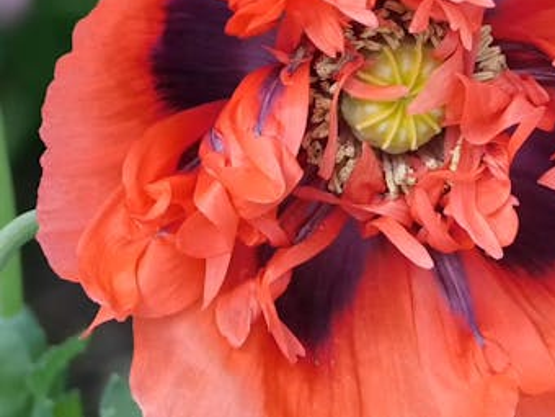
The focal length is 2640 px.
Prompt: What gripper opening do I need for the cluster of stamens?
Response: 3.7 cm.

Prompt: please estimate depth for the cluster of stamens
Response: 48.7 cm.

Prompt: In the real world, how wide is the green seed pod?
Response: 2.0 cm.

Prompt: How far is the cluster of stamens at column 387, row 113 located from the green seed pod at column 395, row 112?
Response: 0.2 cm.

